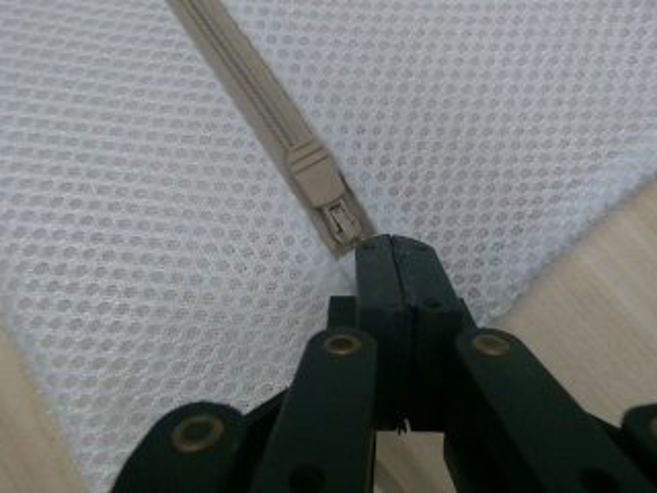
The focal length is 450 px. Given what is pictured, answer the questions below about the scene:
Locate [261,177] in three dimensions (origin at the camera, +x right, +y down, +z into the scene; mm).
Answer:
(-16, -16, 108)

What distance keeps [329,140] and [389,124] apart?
0.059 feet

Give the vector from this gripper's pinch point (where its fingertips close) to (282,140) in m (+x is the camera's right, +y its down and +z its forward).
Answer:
(-0.027, -0.034, 0.008)

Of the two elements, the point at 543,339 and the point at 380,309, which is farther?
the point at 543,339

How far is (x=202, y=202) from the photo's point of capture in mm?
105

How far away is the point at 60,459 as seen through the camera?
0.365 ft

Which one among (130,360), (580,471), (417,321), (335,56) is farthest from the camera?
(335,56)

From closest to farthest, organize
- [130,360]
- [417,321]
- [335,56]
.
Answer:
[417,321] → [130,360] → [335,56]

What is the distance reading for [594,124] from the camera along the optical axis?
4.09 inches

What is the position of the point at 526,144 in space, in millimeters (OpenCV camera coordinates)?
(47, -24, 104)

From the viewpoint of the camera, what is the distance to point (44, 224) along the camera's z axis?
110 millimetres

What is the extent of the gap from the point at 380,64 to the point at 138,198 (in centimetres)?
7.3

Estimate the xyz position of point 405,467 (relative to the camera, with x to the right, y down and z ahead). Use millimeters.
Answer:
(19, 53, 107)

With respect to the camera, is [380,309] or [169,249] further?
[169,249]

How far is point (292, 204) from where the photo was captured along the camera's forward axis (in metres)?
0.104

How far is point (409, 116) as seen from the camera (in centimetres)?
10.8

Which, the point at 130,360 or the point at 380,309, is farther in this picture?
the point at 130,360

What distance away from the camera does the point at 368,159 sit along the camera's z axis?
4.16 inches

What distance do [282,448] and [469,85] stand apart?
0.095 m

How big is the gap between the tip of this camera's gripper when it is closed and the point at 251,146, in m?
0.048

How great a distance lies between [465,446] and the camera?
0.208 feet

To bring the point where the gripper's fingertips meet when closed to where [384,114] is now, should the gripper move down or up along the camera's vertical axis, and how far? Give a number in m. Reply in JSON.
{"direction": "up", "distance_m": 0.040}

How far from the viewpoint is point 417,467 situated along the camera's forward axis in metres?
0.107

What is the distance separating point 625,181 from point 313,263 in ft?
0.280

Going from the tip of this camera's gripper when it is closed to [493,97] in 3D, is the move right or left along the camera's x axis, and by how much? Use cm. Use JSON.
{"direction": "right", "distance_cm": 2.6}
